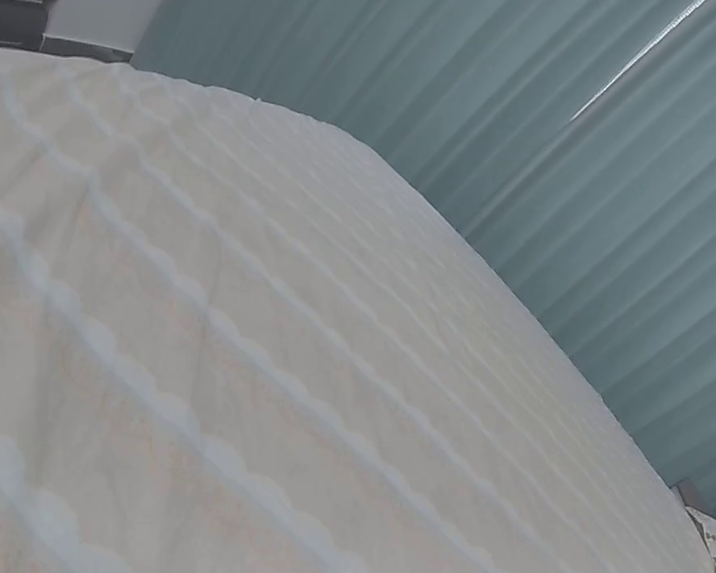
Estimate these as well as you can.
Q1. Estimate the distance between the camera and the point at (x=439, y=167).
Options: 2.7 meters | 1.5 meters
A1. 1.5 meters

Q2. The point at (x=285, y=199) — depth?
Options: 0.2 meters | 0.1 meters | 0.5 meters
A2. 0.5 meters

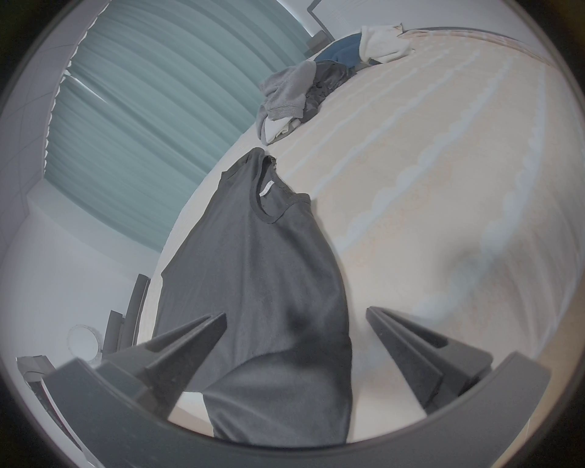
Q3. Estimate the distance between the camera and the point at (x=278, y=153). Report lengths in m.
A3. 0.3 meters

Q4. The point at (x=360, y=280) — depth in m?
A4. 0.1 meters

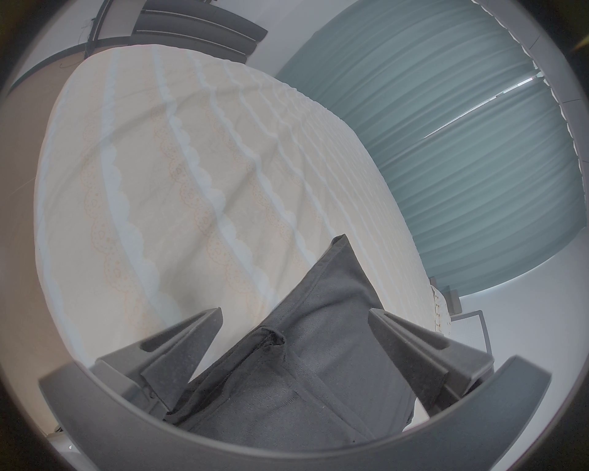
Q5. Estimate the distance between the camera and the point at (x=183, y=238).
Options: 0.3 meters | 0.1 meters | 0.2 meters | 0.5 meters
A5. 0.1 meters

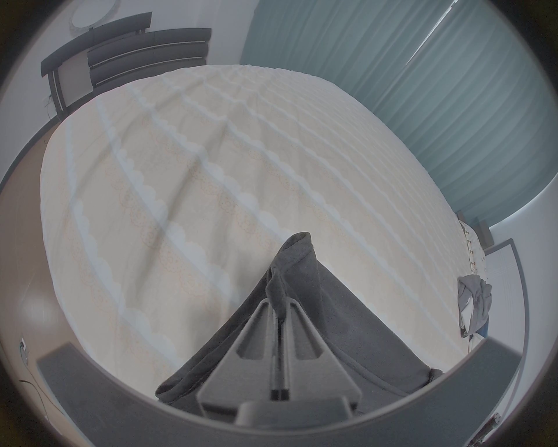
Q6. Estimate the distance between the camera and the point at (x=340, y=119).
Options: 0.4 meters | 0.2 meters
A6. 0.4 meters

